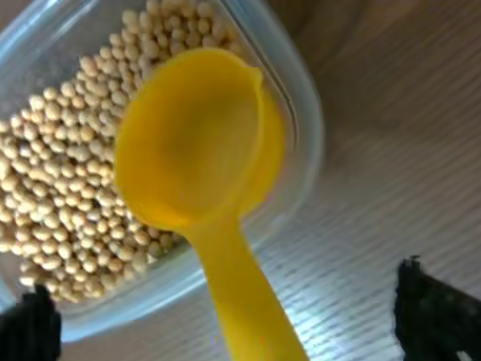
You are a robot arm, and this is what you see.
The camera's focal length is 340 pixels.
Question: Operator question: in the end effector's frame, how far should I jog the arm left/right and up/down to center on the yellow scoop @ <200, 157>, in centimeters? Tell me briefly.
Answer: Shift 0.6 cm left and 2.7 cm up.

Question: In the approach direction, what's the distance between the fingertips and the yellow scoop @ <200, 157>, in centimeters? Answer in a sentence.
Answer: Measured along the approach axis, the fingertips are short of the yellow scoop @ <200, 157> by 5.4 cm.

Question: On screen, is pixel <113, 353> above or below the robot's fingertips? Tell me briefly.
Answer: Pixel <113, 353> appears below the robot's fingertips in the image.

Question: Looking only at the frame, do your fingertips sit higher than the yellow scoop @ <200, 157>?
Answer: No.

